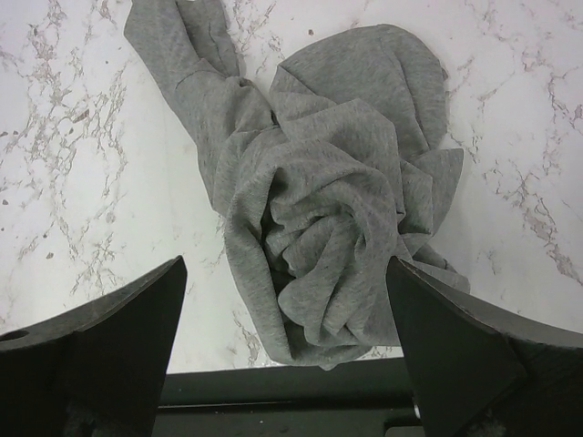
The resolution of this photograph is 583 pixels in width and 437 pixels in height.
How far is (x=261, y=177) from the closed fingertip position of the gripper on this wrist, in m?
0.06

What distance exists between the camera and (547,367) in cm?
5.7

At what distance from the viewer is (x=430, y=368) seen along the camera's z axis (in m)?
0.11

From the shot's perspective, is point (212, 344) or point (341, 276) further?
point (212, 344)

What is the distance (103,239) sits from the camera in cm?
39.0

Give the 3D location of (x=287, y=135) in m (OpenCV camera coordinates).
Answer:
(-0.002, -0.065, 0.276)

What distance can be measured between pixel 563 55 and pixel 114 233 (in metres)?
0.45

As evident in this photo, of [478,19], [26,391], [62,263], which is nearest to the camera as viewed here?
[26,391]

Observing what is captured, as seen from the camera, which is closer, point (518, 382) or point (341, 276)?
point (518, 382)

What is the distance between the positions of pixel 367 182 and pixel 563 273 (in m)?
0.18

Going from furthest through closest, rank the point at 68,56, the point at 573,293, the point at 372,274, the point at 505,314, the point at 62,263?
the point at 68,56, the point at 62,263, the point at 573,293, the point at 372,274, the point at 505,314

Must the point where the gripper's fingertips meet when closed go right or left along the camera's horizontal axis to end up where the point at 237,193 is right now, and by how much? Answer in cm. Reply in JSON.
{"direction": "left", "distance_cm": 2.8}

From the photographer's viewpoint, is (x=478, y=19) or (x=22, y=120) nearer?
(x=478, y=19)

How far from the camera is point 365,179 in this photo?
204 mm

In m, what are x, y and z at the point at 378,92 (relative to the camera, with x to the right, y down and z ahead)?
(0.080, -0.114, 0.318)

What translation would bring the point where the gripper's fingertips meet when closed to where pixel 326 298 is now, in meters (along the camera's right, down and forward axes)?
(0.022, 0.022, 0.045)

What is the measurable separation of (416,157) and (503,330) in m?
0.23

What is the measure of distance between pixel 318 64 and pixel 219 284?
0.750 ft

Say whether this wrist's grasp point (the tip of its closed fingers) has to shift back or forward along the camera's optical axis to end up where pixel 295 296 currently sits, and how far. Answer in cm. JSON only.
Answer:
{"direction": "forward", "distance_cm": 5.5}

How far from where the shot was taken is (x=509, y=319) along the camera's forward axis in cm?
8.4

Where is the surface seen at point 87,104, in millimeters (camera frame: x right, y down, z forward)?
(-241, -137, 421)

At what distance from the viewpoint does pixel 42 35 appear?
1.505ft

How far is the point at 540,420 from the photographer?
2.46 inches

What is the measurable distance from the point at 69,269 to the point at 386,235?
36.8 cm

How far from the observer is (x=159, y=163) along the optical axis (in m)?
0.38

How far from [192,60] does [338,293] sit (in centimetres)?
26.9

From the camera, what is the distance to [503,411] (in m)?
0.07
